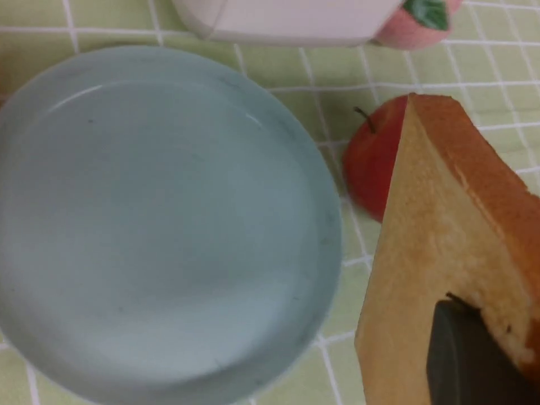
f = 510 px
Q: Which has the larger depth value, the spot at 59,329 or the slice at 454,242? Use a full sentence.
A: Given the spot at 59,329 and the slice at 454,242, the farther one from the lens is the spot at 59,329.
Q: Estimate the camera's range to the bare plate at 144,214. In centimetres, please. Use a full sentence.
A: The bare plate at 144,214 lies at roughly 25.9cm from the camera.
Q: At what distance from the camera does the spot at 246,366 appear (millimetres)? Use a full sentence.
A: From where the picture was taken, the spot at 246,366 is about 255mm away.
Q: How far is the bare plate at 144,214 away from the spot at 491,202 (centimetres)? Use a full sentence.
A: A straight line from the bare plate at 144,214 to the spot at 491,202 would be 19.0cm long.
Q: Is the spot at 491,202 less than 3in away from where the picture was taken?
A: no
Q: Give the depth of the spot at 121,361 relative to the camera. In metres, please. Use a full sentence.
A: From where the picture was taken, the spot at 121,361 is about 0.231m away.
